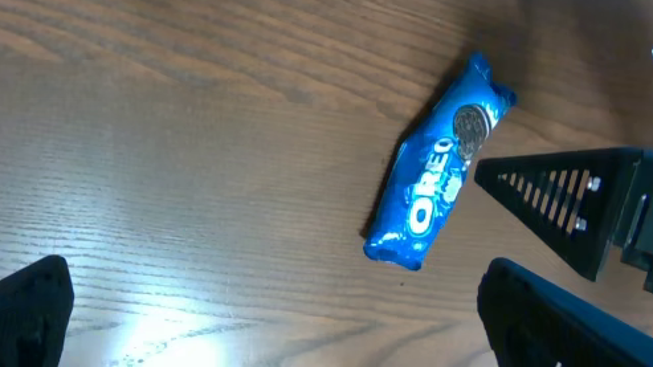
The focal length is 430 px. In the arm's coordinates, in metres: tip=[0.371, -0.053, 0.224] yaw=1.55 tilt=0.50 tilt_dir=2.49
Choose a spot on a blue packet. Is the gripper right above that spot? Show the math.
Blue packet: at (439, 149)
Where the gripper would land: (174, 157)
Error right in the image: about 0.204 m
Error up in the image: about 0.005 m
Image right, in the arm's axes = (cos(yaw), sin(yaw)) = (cos(1.55), sin(1.55)) = (0.021, 1.000)
Image up, in the arm's axes = (-sin(yaw), cos(yaw)) = (-1.000, 0.021)
Move = error right * image right + error up * image up = 0.204 * (0.021, 1.000) + 0.005 * (-1.000, 0.021) = (-0.001, 0.204) m
Goal = tip + move = (0.371, -0.053) + (-0.001, 0.204) = (0.370, 0.151) m
Distance to move = sqrt((-0.001)^2 + 0.204^2) = 0.204 m
Lined up (within 0.02 m)? 0.204 >= 0.02, so no
